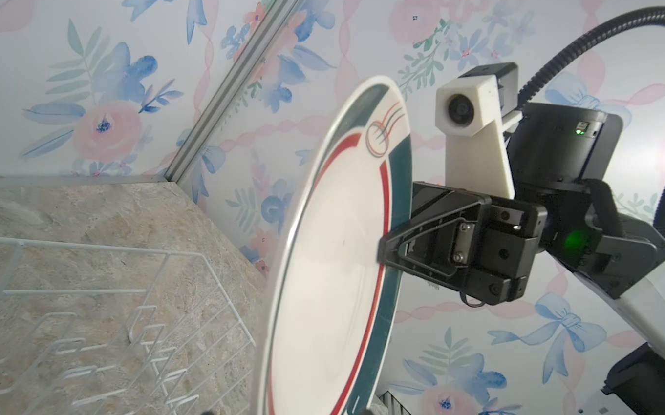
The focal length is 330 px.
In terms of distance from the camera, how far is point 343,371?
18.0 cm

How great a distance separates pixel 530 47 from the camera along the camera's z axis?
2.263 ft

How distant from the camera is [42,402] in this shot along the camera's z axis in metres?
0.250

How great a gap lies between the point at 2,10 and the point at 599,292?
2.096ft

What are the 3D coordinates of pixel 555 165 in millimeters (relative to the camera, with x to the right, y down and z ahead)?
(172, -29, 289)

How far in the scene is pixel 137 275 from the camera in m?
0.446

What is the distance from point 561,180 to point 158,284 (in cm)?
49.5

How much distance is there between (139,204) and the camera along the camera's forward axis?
1.895 feet

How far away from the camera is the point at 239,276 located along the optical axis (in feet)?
2.169

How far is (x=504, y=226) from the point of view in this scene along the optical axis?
0.807ft

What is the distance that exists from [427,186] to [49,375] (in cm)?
38.2

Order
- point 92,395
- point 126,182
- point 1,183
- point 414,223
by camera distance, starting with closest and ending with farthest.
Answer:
point 414,223
point 92,395
point 1,183
point 126,182

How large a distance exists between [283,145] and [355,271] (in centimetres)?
61.9

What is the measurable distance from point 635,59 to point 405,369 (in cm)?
68.6

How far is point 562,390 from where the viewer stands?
73.4 centimetres

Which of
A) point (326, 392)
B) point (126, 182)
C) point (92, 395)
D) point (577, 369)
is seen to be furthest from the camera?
point (577, 369)

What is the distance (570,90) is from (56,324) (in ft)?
2.829

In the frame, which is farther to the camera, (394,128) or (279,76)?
(279,76)

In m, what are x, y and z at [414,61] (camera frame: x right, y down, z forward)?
(0.157, -0.270, 0.719)

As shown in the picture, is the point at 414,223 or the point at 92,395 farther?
the point at 92,395

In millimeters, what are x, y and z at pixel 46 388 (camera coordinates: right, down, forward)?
(-267, 158, 259)

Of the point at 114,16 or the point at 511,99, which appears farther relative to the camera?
the point at 114,16

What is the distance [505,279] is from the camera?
23.8 centimetres
